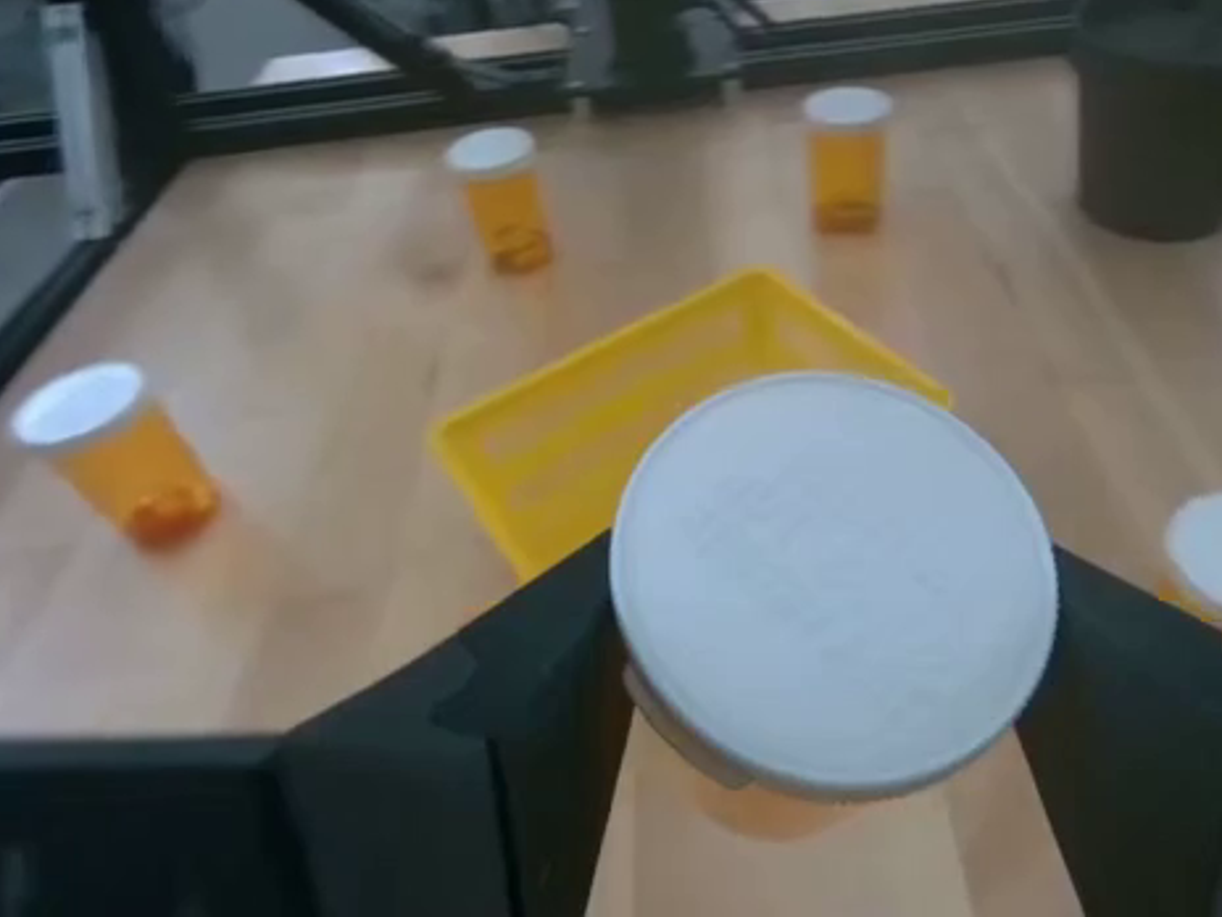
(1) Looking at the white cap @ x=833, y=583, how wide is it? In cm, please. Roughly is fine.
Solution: 5 cm.
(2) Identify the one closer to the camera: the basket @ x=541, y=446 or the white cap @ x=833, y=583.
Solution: The white cap.
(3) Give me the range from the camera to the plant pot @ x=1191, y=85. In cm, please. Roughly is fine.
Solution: 38 cm.
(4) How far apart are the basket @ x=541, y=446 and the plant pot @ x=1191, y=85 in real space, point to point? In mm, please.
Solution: 325 mm.
